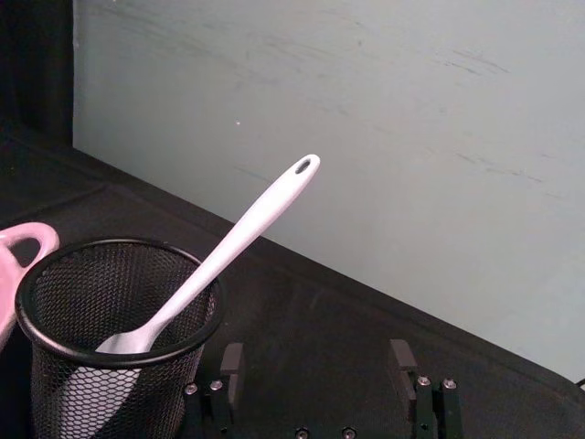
From where the picture was taken, pixel (106,322) is about 8.2in away.
The distance from the camera to pixel (481,422) comes out to 12.1in.
In camera coordinates, pixel (37,366) has a depth of 5.9in.
In the depth comparison of pixel (449,164) and pixel (230,340), the closer one is pixel (230,340).
The camera is separated from pixel (228,33) by 26.5in.
The photo places pixel (203,334) at a depth of 6.3in.
